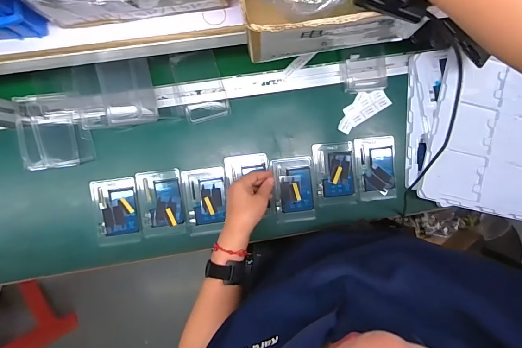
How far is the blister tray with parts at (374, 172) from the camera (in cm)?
69.6
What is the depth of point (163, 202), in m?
0.654
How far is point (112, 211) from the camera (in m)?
0.649
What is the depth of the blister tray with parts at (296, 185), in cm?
68.3
